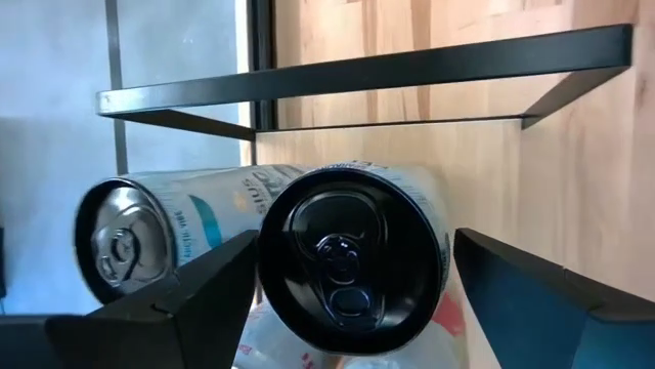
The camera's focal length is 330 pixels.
In this picture, how far from the camera is the surface at [289, 179]? Report lengths in inches. Reply in plain English.
The picture puts the surface at [289, 179] at a depth of 7.9 in.
dist the surface at [302, 308] to the surface at [265, 126]? Report lengths in inches. Reply in plain English.
The Euclidean distance from the surface at [302, 308] to the surface at [265, 126] measures 9.0 in.
Need depth of the surface at [302, 308] from the camera. Report lengths in inches. Reply in plain English.
The z-distance from the camera to the surface at [302, 308] is 3.9 in.
How far is the surface at [402, 257] away from the surface at [526, 152]? Report lengths in inches. Reply in plain English.
The distance of the surface at [402, 257] from the surface at [526, 152] is about 8.1 in.
How far does the camera sit from the surface at [101, 51]? Report lengths in inches. Reply in plain English.
Relative to the camera, the surface at [101, 51] sits at a depth of 63.4 in.
From this vantage point, how far off is the surface at [402, 257]? Report lengths in inches. Reply in plain English.
The surface at [402, 257] is at a depth of 3.7 in.
The surface at [392, 127] is how far from the surface at [289, 179]? Report lengths in inches. Reply in plain English.
The estimated distance from the surface at [392, 127] to the surface at [289, 179] is 3.4 in.
what is distance of the surface at [526, 152] to the camera
Report lengths in inches. Reply in plain English.
From where the picture was taken, the surface at [526, 152] is about 9.7 in away.
